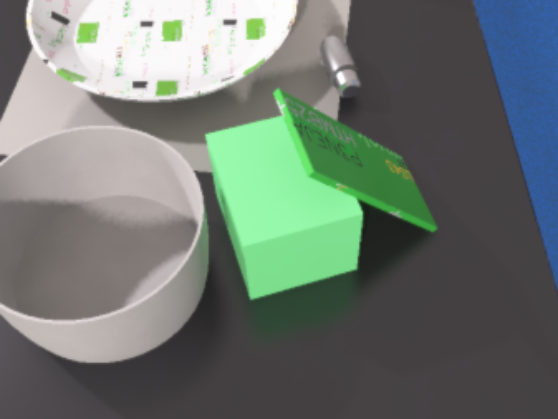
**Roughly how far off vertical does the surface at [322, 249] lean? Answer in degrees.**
0 degrees

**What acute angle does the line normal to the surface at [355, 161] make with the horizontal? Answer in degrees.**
43 degrees

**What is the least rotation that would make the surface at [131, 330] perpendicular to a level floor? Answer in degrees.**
3 degrees

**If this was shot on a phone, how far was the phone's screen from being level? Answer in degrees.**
35 degrees

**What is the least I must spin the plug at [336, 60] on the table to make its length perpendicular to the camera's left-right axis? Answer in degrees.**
12 degrees

